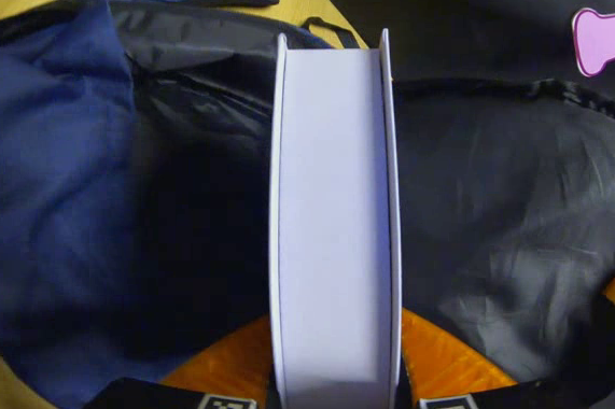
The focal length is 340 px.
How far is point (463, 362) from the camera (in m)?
0.091
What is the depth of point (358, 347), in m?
0.093
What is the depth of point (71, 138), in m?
0.121
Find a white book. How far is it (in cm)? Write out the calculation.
Location: (332, 241)
Edges: (268, 256), (400, 253)
Apparent span = √((400 - 268)² + (256 - 253)²) = 132 px
Real span ≈ 4.0 cm
Depth = focal length × real span / apparent span = 340 × 4.0 / 132 = 10.3 cm
